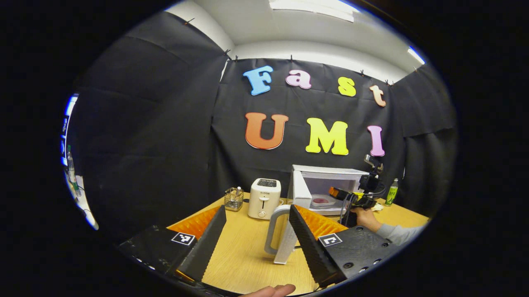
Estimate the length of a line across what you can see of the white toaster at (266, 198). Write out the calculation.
Physical span ~ 11.1 cm
Edges: (249, 197), (279, 200)
Span in the image = sqrt((279 - 249)**2 + (200 - 197)**2) = 30 px
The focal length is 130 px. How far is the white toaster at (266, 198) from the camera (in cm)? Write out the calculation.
Depth = focal length * physical span / span in the image = 130 * 11.1 / 30 = 48.1 cm
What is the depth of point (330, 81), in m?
0.916
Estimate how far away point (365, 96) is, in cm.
85.6
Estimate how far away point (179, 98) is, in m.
0.626
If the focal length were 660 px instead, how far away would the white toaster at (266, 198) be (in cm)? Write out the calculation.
Depth = focal length * physical span / span in the image = 660 * 11.1 / 30 = 244.2 cm
